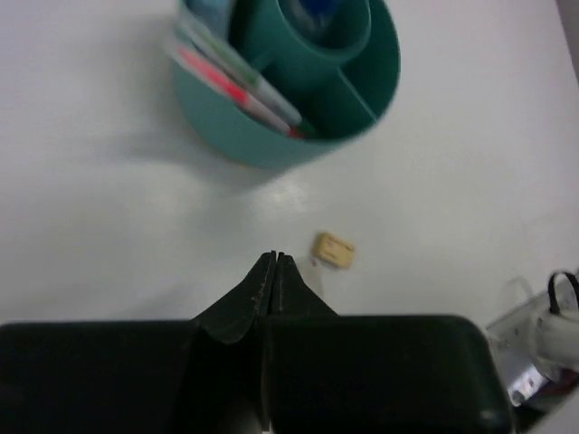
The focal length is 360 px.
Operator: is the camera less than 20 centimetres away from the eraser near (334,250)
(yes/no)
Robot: no
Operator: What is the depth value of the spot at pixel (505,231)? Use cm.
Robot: It's about 41.1 centimetres away.
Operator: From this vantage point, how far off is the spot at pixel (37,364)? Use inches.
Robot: Somewhere near 1.2 inches.
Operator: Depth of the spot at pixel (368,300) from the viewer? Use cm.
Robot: The camera is 32.2 centimetres from the spot at pixel (368,300).
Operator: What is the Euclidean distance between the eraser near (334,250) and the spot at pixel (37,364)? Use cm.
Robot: About 27.6 centimetres apart.
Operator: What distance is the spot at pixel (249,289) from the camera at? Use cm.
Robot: About 10.2 centimetres.
